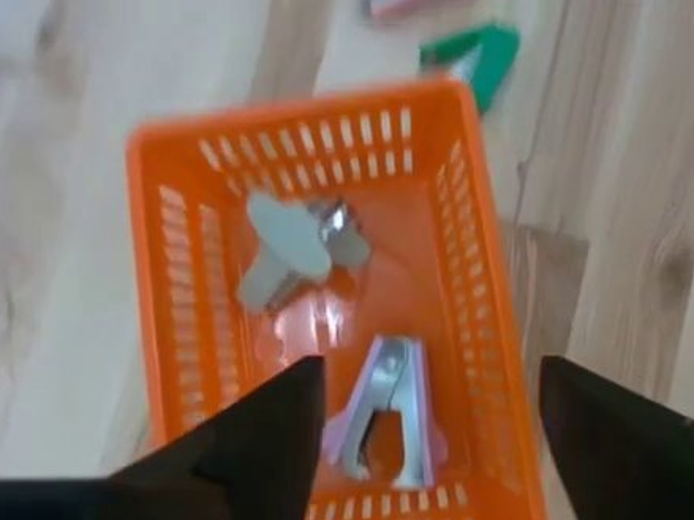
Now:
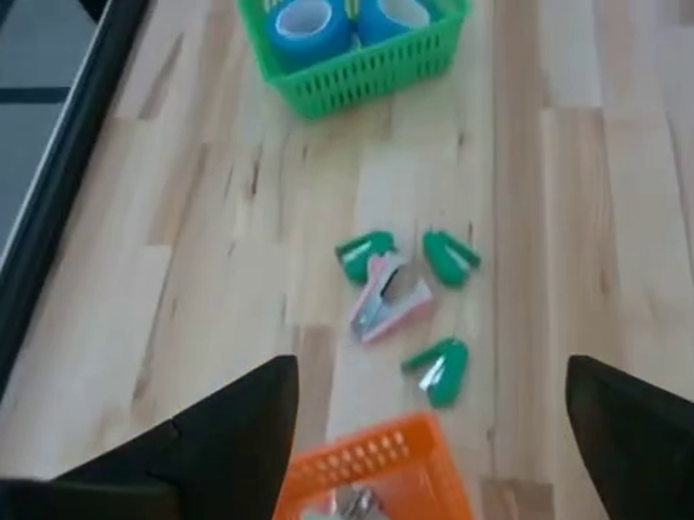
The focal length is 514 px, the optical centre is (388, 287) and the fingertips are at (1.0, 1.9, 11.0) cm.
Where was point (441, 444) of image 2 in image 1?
[469, 125]
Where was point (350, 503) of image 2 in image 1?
[320, 206]
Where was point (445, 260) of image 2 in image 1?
out of view
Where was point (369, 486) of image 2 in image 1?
[348, 201]
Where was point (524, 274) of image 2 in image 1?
out of view
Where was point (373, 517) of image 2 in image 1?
[348, 239]
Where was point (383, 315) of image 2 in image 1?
out of view
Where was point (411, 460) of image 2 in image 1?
[412, 179]
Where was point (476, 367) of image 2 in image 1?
[523, 71]
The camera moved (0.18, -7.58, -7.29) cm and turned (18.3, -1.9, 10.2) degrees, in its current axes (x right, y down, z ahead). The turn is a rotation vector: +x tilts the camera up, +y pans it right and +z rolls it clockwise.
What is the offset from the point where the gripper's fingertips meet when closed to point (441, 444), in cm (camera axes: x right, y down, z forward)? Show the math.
Same point in image 1: (469, 125)
Lens distortion: small
Without the rotation = (469, 125) rotated by (-18.3, 1.9, -10.2) degrees = (468, 281)
Parallax in y = 281 - 444 = -163 px
Pixels from centre = 281 - 287 = -6 px
Depth = (focal length * move down - pixels from centre * move ahead) / parallax = (514 * (-7.58) - (-6) * (-7.29)) / (-163) = (-3896.12 - 43.74) / (-163) = -3939.86 / (-163) = 24.2 cm
Right of the camera = (x - centre x) * depth / focal length = (441 - 388) * 24.2 / 514 = 2.5 cm
Down from the camera = (y - centre y) * depth / focal length = (444 - 287) * 24.2 / 514 = 7.4 cm
From the fingertips = (right, down, depth) - fingertips = (2.5, 7.4, 24.2) - (1.0, 1.9, 11.0) = (1.5, 5.5, 13.2) cm
Between the fingers? no
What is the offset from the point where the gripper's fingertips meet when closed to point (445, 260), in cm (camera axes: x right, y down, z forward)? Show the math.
Same point in image 1: out of view, so can't triangulate
Depth ~ 32.5 cm
Right of the camera = (x - centre x) * depth / focal length = (445 - 388) * 32.5 / 514 = 3.6 cm
Down from the camera = (y - centre y) * depth / focal length = (260 - 287) * 32.5 / 514 = -1.7 cm
From the fingertips = (right, down, depth) - fingertips = (3.6, -1.7, 32.5) - (1.0, 1.9, 11.0) = (2.6, -3.6, 21.5) cm
Between the fingers? no
